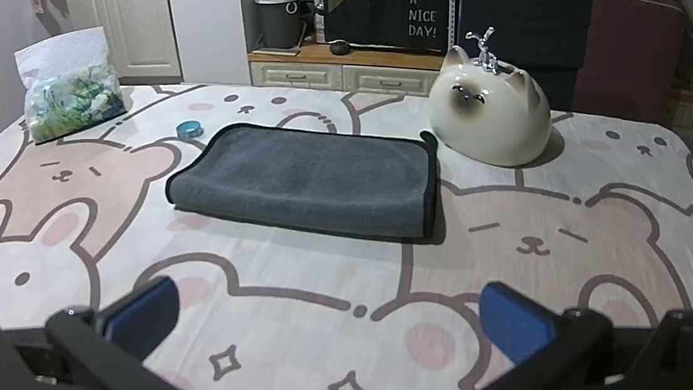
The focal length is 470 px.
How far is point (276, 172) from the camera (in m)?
0.565
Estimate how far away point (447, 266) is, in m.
0.439
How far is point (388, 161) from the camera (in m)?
0.577
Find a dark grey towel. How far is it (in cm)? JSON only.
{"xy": [294, 179], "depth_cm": 55.3}
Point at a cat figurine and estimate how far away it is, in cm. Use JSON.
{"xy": [489, 111], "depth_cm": 54.3}
